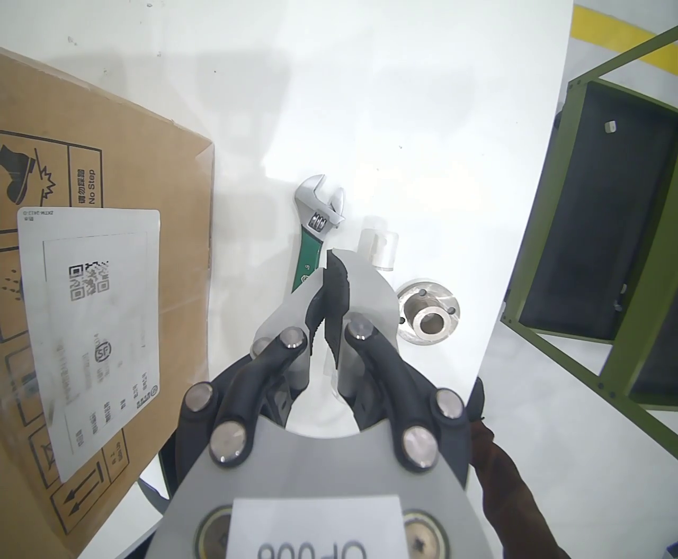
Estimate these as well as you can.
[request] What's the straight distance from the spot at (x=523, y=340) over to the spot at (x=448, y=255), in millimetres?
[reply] 892
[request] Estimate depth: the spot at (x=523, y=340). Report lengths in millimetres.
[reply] 841
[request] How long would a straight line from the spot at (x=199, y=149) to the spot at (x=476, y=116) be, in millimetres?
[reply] 209
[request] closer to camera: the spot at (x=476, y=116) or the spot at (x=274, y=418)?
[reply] spot at (x=274, y=418)
